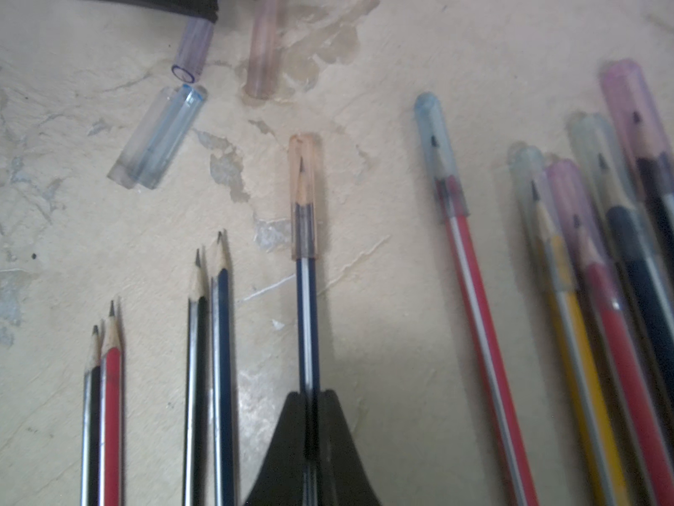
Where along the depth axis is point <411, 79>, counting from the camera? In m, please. 0.123 m
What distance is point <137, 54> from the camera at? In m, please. 0.137 m
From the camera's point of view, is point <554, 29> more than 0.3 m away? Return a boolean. false
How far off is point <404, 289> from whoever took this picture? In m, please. 0.110 m
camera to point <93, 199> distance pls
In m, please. 0.126 m
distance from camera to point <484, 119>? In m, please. 0.118 m
